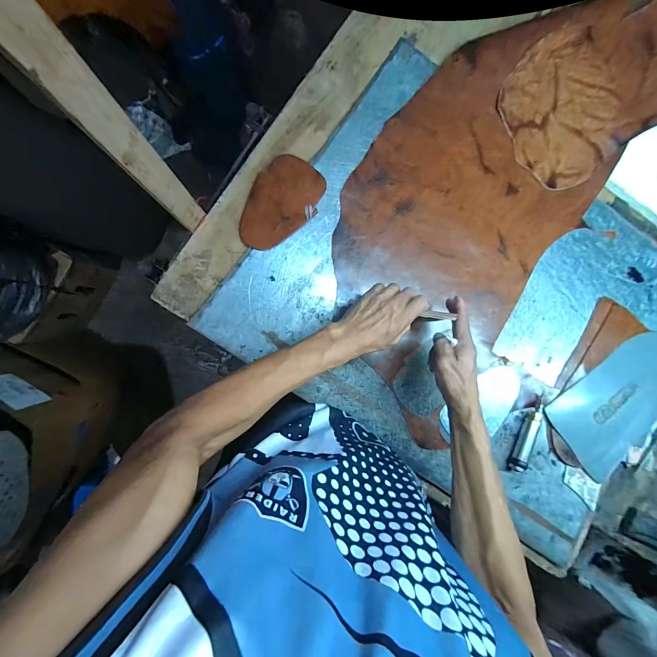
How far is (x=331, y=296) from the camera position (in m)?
0.515

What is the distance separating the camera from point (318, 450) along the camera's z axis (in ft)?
1.162

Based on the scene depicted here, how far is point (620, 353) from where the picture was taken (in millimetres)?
570

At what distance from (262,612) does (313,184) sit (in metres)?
0.518

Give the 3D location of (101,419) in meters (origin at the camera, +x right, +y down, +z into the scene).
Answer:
(-0.810, 0.324, 1.094)

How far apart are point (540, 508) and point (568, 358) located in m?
0.274

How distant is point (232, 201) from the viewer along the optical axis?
0.499 m

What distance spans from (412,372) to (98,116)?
1.656ft

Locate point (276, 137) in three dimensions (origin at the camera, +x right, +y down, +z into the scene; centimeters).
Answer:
(-8.7, -31.7, 50.9)

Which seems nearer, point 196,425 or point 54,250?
point 196,425

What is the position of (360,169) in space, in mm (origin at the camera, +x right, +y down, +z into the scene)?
(55, -272, 525)

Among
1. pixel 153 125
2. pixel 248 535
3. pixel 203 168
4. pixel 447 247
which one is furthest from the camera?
pixel 203 168

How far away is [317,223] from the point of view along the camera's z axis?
1.686 feet

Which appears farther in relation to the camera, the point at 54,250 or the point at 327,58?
the point at 54,250

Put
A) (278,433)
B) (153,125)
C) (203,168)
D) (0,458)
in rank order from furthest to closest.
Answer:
(203,168) > (153,125) > (0,458) > (278,433)

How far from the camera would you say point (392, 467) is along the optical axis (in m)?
0.373

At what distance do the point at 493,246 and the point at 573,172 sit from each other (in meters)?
0.214

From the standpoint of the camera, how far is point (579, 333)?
22.61 inches

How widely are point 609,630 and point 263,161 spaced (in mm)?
2304

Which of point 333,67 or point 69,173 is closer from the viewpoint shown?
point 333,67

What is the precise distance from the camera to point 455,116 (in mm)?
543

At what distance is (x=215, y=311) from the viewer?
483 mm

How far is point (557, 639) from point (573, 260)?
1.882 meters
